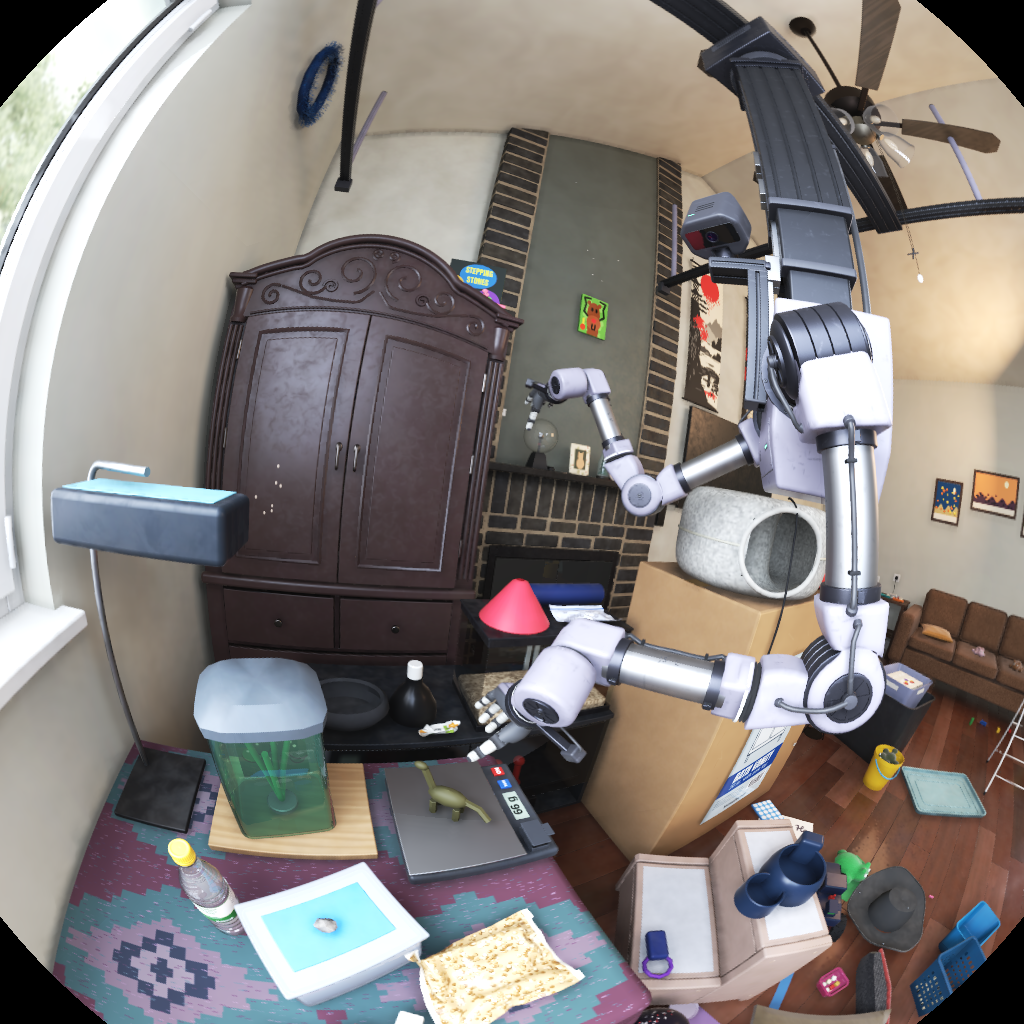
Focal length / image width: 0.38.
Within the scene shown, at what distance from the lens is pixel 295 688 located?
1.526 ft

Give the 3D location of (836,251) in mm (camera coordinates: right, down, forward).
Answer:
(508, -408, 367)

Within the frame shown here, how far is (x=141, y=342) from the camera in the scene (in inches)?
20.11

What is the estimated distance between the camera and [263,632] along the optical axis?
1.087 meters

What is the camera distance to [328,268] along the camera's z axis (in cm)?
97.4

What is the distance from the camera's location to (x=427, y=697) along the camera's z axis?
0.988 meters

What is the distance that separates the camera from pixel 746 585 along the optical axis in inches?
33.31

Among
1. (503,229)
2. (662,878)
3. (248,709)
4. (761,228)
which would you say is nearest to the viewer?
(248,709)

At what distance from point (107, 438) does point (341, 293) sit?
80.7 centimetres

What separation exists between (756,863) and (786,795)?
3.222 ft

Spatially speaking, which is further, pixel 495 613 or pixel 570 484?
pixel 570 484

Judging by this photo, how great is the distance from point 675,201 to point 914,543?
4166 millimetres

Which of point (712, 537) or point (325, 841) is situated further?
point (712, 537)

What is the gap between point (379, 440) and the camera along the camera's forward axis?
1132 millimetres

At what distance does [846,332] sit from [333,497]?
4.012 feet

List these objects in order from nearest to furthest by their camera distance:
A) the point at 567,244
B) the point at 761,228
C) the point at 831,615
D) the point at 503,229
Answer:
1. the point at 831,615
2. the point at 503,229
3. the point at 567,244
4. the point at 761,228

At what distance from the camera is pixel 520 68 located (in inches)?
43.67

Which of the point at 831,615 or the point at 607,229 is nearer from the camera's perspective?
the point at 831,615

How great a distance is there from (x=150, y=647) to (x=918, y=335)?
221.73 inches

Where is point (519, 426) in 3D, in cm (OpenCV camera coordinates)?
(4.1, -46.5, 210.4)

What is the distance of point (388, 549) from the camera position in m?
1.200

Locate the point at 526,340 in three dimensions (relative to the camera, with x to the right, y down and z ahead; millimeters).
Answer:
(80, -946, 2029)

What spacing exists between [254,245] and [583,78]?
79.06 inches
